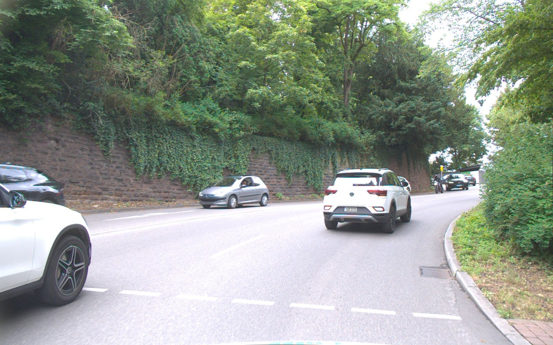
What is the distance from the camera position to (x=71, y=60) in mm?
16607

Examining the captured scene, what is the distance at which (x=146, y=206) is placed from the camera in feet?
64.7

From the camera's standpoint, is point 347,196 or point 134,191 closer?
point 347,196

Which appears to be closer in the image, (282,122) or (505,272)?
(505,272)

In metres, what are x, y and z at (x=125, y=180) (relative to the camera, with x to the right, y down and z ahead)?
(-6.77, 0.46, 20.24)

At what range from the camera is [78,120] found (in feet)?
60.1

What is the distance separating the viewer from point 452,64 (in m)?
26.6

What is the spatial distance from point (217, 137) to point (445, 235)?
1643cm

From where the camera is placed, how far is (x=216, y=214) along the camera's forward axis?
54.2ft

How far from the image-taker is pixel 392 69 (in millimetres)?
36931

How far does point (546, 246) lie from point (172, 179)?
59.9 ft

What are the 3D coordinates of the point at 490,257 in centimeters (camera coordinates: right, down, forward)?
(344, 137, 763)

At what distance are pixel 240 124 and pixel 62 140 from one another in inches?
421

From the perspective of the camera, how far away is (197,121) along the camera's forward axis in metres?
24.2

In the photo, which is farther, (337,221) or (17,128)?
(17,128)

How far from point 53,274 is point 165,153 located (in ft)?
58.0

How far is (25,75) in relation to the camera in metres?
15.3

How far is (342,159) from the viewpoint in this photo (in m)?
34.3

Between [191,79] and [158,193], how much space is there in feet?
21.1

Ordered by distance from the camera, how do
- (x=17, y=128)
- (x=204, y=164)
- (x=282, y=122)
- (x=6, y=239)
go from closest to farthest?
(x=6, y=239) < (x=17, y=128) < (x=204, y=164) < (x=282, y=122)

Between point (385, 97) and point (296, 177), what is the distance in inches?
549

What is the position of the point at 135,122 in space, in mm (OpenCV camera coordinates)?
(-6526, -2049, 20907)

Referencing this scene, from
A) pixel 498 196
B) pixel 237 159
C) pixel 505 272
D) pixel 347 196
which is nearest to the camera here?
pixel 505 272
